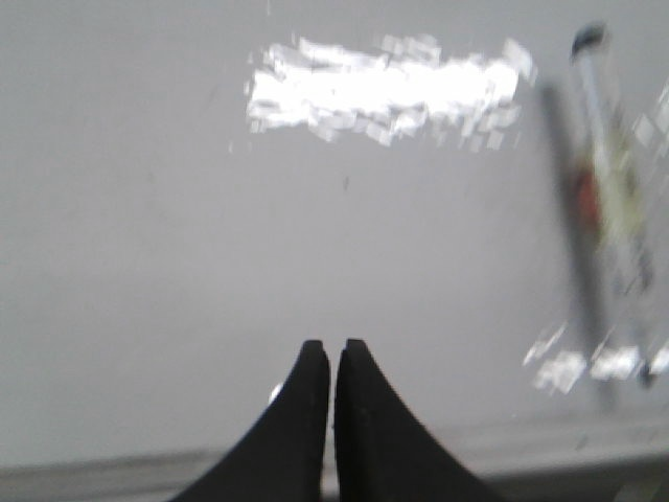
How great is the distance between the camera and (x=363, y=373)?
0.311 ft

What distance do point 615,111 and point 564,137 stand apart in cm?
2.6

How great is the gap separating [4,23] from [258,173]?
110mm

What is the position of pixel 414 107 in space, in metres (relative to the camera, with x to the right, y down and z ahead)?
(0.036, -0.056, 0.234)

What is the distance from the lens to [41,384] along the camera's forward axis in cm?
17.6

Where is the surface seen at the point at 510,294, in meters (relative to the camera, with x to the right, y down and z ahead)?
(0.077, 0.028, 0.227)

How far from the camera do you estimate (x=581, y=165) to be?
0.796ft

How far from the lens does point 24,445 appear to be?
0.17 meters

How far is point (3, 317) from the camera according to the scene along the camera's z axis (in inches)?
7.03

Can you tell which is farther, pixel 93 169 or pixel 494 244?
pixel 494 244

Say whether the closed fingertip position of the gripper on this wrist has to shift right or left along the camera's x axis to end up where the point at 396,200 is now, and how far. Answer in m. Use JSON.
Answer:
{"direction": "right", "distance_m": 0.027}

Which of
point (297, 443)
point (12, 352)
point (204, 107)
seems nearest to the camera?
point (297, 443)

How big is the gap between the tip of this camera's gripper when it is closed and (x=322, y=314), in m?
0.09

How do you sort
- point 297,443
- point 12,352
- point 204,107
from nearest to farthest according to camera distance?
point 297,443
point 12,352
point 204,107

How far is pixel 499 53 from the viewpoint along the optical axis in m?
0.25

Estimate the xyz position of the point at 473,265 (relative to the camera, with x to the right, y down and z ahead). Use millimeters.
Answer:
(60, 15, 225)

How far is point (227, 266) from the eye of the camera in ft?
0.66

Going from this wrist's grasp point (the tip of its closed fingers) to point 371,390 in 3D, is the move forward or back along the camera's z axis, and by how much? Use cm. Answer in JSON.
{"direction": "back", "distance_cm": 2.7}

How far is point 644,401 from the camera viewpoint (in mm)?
231

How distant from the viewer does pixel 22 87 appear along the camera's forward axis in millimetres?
195

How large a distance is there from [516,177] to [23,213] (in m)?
0.20

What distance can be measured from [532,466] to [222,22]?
0.22 metres

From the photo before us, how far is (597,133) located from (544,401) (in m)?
0.12

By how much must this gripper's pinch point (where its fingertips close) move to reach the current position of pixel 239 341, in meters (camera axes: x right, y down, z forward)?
(-0.036, 0.009, 0.079)

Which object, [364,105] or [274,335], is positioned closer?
[274,335]

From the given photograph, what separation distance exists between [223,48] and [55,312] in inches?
4.77

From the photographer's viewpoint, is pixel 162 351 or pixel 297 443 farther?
pixel 162 351
